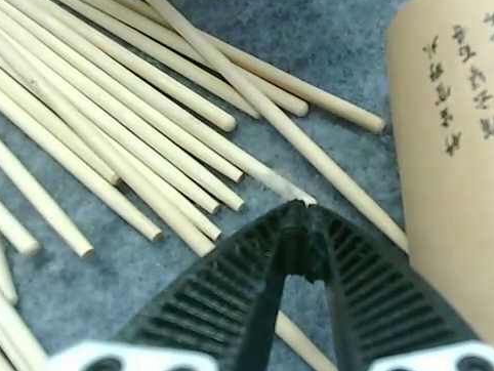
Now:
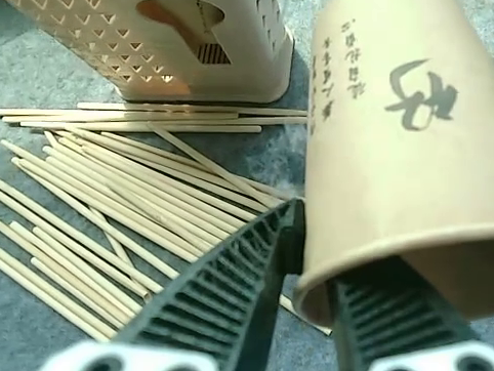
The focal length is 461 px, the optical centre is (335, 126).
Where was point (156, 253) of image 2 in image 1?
[22, 156]
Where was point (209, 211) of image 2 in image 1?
[136, 89]
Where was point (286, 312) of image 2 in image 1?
hidden
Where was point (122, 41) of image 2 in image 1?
out of view
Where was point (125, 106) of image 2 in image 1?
out of view
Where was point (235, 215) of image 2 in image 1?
[185, 105]
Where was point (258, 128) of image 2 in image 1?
out of view
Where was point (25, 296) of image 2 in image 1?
out of view
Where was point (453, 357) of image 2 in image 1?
on the gripper
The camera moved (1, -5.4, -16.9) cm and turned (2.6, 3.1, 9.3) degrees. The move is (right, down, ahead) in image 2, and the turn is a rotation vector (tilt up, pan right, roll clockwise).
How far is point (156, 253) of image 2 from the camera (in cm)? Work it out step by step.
In image 1: (22, 156)
Lens distortion: small
With the camera's turn undone = (22, 156) rotated by (-2.6, -3.1, -9.3) degrees = (-7, 233)
Parallax in x = -7 - 156 = -163 px
Pixels from centre = -7 - 335 = -342 px
Depth = (focal length × move right - pixels from centre × move ahead) / parallax = (461 × 1 - (-342) × (-16.9)) / (-163) = (461 - 5779.8) / (-163) = -5318.8 / (-163) = 32.6 cm
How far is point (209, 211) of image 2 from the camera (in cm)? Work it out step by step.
In image 1: (136, 89)
Lens distortion: small
With the camera's turn undone = (136, 89) rotated by (-2.6, -3.1, -9.3) degrees = (104, 145)
Parallax in x = 104 - 209 = -105 px
Pixels from centre = 104 - 335 = -231 px
Depth = (focal length × move right - pixels from centre × move ahead) / parallax = (461 × 1 - (-231) × (-16.9)) / (-105) = (461 - 3903.9) / (-105) = -3442.9 / (-105) = 32.8 cm
